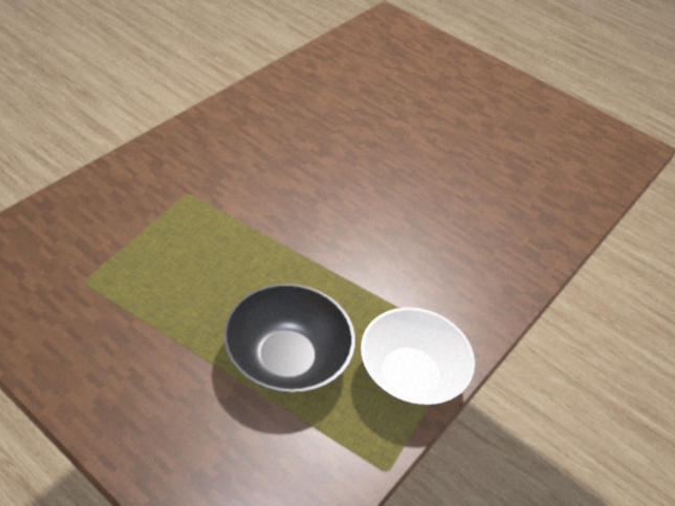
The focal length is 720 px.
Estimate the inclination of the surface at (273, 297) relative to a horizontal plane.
roughly 57°
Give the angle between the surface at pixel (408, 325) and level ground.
roughly 53°
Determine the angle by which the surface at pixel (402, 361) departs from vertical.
roughly 90°
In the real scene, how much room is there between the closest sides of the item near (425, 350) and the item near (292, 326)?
roughly 1.0 centimetres
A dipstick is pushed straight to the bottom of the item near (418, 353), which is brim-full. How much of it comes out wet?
roughly 4.4 centimetres
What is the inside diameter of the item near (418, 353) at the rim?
roughly 14.2 centimetres
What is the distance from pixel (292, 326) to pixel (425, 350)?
roughly 18.5 centimetres
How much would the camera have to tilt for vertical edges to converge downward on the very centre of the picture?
roughly 42°
